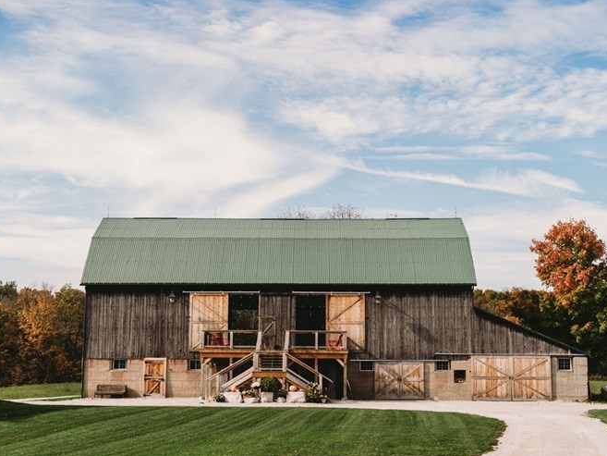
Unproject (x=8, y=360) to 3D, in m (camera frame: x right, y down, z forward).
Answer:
(-23.18, 10.39, 61.14)

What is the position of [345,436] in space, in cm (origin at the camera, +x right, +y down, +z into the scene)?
(121, 593, 2211)

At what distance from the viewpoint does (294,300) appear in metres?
39.9

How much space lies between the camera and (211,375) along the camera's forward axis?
39038 mm

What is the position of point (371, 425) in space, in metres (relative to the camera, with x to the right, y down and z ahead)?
(2.18, 6.30, 24.72)

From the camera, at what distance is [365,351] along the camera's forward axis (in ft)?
129

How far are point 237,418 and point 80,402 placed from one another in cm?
1092

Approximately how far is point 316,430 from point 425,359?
1670 centimetres

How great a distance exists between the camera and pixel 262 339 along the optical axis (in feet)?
131

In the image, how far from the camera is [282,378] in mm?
35486

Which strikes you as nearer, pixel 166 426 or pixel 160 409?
pixel 166 426

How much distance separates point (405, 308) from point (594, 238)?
1813cm

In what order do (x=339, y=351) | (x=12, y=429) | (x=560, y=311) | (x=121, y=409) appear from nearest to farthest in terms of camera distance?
(x=12, y=429)
(x=121, y=409)
(x=339, y=351)
(x=560, y=311)

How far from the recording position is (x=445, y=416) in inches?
1105

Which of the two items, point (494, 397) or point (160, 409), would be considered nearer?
point (160, 409)

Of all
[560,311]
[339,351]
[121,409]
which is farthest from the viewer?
[560,311]

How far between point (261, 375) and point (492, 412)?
10.5 m

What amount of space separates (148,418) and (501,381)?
64.2ft

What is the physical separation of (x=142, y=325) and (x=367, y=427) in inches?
747

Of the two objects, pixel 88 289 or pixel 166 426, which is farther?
pixel 88 289

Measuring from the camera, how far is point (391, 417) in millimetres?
27402

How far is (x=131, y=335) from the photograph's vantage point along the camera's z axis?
4006cm

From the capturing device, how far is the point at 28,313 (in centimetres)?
6301
